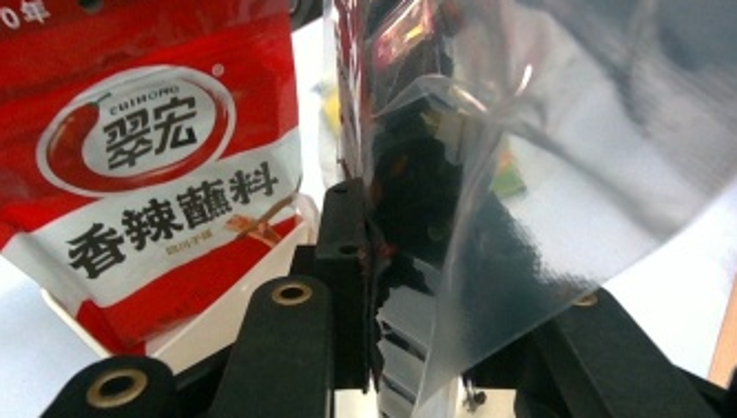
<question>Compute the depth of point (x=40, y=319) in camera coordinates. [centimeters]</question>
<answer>31.1</answer>
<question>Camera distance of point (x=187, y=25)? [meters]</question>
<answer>0.195</answer>
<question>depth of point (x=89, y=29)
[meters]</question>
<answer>0.174</answer>
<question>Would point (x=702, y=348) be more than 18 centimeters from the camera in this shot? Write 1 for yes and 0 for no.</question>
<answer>1</answer>
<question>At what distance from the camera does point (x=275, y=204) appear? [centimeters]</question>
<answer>29.6</answer>
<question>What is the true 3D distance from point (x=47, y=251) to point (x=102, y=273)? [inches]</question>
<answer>1.2</answer>
